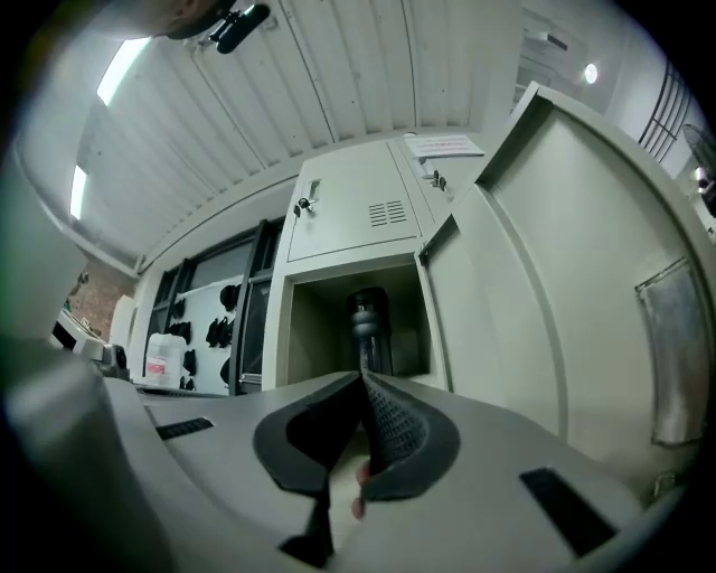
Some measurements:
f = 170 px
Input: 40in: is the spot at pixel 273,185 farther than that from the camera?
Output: Yes.
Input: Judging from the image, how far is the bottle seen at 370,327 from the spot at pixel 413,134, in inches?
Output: 27.9
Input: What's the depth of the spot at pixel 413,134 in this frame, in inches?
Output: 19.8
